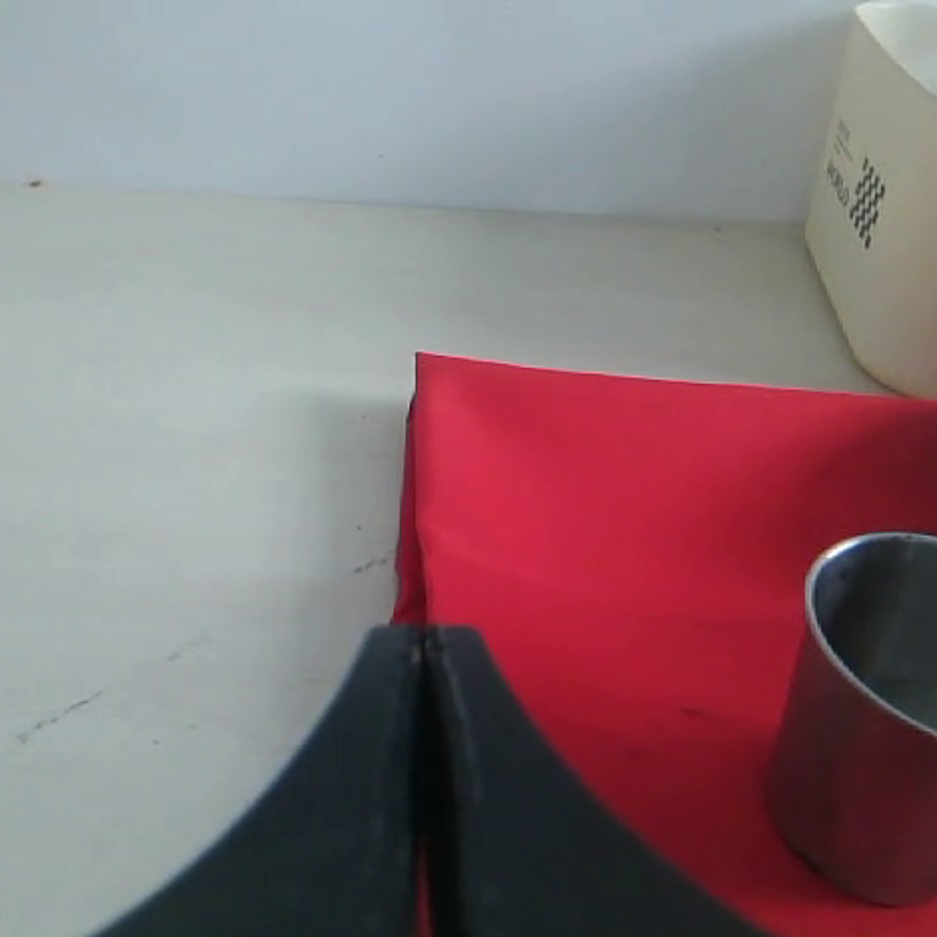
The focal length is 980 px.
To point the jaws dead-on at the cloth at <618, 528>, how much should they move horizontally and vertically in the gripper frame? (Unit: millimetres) 77 mm to the right, 99 mm down.
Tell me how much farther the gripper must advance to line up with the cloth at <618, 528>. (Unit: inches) 9.8 in.
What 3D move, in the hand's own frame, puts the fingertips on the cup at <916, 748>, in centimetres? 11.5 cm to the right, 7.8 cm down, 9.1 cm forward.
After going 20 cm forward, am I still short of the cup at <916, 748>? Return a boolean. False
